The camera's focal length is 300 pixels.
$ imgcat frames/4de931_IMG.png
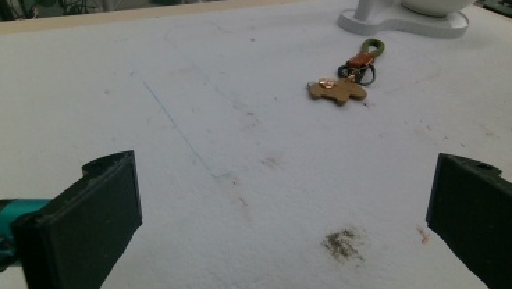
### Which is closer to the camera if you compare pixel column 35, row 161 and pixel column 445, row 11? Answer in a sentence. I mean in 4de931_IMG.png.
It looks like pixel column 35, row 161 is nearer.

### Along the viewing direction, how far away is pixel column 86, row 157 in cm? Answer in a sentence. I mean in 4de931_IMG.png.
I'd estimate 19.8 cm.

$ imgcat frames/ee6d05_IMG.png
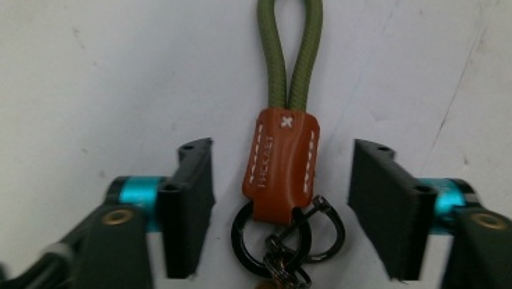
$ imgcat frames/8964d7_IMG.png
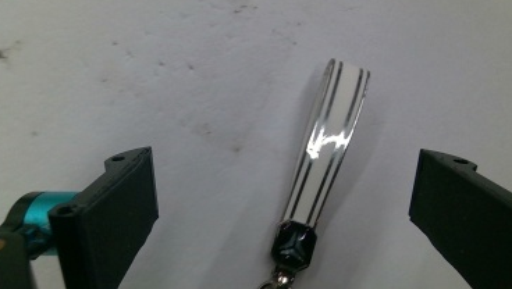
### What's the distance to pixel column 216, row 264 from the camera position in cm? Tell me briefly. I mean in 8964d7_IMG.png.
Maybe 12.5 cm.

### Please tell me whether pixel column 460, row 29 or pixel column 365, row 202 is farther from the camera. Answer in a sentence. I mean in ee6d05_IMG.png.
It would be pixel column 460, row 29.

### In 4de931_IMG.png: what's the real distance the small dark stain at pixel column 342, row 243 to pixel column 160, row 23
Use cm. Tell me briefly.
Around 32.2 cm, point to point.

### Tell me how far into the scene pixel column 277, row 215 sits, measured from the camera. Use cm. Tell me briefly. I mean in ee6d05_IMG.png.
Depth: 10.1 cm.

